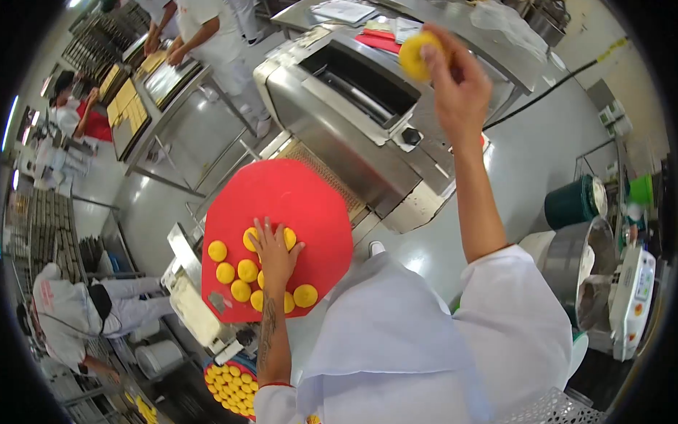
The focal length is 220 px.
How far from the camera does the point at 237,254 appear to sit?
20.42 inches

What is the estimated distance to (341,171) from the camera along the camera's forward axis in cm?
67.3

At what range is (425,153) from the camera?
46.8 cm

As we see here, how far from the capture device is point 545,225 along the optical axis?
4.144ft

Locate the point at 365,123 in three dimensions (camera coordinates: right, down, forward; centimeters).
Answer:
(5.9, -19.8, 46.9)

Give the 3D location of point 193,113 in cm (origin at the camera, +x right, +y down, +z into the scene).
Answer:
(-137.5, -92.5, 161.8)

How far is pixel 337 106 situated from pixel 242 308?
575mm

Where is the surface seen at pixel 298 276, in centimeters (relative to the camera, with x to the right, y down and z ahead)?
(-9.3, 14.9, 49.1)

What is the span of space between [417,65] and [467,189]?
0.170m

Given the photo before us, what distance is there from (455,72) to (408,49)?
57 mm

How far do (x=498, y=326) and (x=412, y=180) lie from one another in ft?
1.123

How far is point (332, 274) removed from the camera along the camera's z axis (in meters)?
0.504

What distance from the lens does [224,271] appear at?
521 mm

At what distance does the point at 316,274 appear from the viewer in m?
0.496

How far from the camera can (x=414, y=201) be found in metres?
0.462

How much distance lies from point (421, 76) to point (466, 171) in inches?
5.01

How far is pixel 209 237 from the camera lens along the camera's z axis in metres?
0.571
